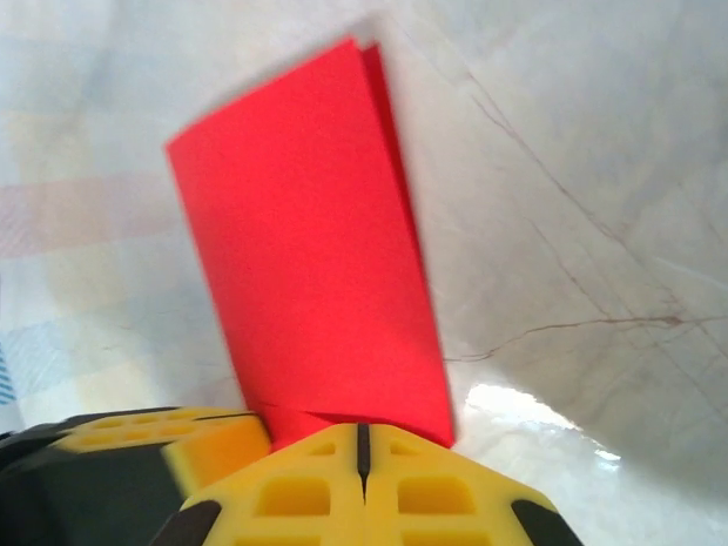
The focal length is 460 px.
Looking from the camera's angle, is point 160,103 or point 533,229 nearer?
point 533,229

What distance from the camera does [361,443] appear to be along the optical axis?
80 millimetres

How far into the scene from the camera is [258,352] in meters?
0.16

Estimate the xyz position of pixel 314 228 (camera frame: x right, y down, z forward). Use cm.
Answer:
(-1.4, -1.2, 13.0)

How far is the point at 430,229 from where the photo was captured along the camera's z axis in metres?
0.10

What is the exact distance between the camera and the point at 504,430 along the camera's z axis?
10.5 cm

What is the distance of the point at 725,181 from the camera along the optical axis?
0.07 m

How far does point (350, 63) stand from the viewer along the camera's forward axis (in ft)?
0.35

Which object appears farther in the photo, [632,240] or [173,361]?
[173,361]

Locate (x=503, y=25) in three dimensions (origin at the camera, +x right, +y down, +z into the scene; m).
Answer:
(0.026, -0.046, 0.085)

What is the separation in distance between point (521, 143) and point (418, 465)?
6.1 cm

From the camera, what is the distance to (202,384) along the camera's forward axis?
0.20m

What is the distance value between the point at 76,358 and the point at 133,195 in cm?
18.0

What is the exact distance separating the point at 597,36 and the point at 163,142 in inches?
5.89

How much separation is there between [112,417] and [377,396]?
4.14 inches

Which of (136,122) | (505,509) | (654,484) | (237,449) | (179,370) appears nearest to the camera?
(505,509)

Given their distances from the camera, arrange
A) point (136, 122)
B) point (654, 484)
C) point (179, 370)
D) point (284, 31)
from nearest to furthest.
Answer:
point (654, 484) → point (284, 31) → point (136, 122) → point (179, 370)

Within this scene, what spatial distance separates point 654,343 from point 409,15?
8.0cm

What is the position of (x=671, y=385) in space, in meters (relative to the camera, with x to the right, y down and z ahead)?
(0.054, 0.020, 0.081)

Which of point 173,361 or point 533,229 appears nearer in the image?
point 533,229

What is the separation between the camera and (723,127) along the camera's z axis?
68 mm

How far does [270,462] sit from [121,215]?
0.18 meters

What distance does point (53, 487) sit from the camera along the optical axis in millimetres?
123
